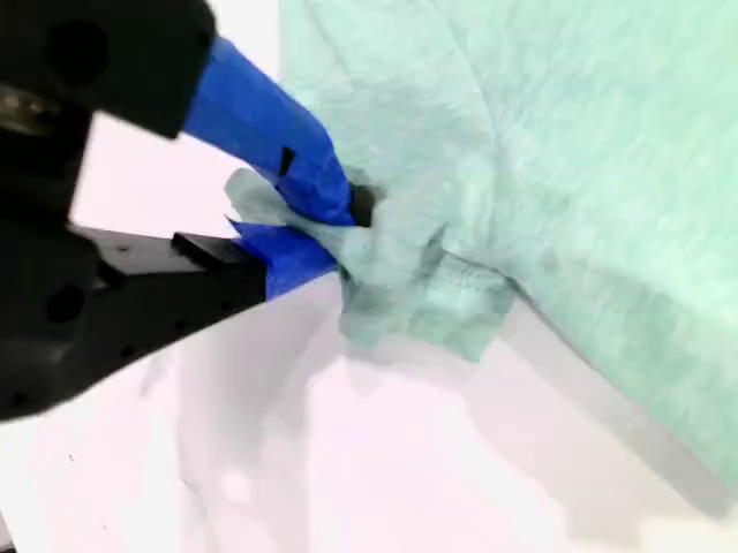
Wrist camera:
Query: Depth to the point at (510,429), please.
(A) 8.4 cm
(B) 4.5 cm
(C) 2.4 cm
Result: A
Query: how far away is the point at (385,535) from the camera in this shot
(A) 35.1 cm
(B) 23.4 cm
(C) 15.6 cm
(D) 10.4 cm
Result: D
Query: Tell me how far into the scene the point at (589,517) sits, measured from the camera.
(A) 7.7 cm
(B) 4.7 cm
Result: A
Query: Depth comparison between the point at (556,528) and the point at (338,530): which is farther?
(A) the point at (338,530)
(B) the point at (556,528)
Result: A
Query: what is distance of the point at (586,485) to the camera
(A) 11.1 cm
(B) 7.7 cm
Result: B
